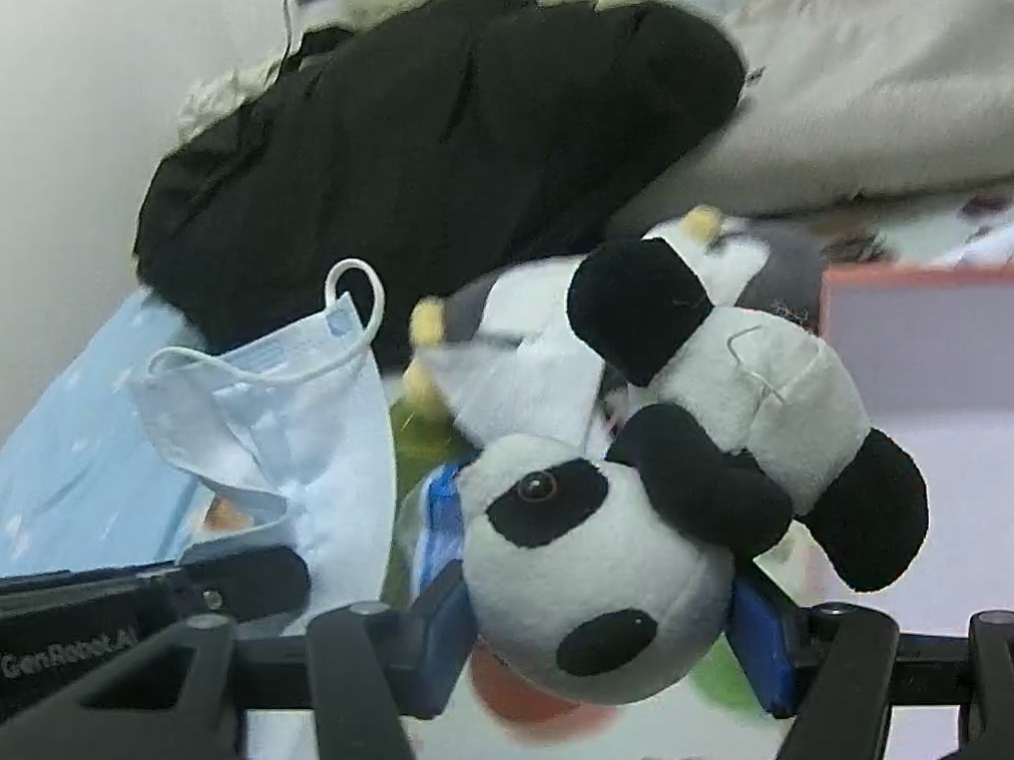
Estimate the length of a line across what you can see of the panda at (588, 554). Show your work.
Physical size ~ 5.2 cm
Edges: (502, 660), (696, 424)
Size in the image = sqrt((696 - 502)**2 + (660 - 424)**2) = 306 px
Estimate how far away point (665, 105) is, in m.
0.603
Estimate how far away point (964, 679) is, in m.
0.082
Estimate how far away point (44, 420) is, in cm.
78.3
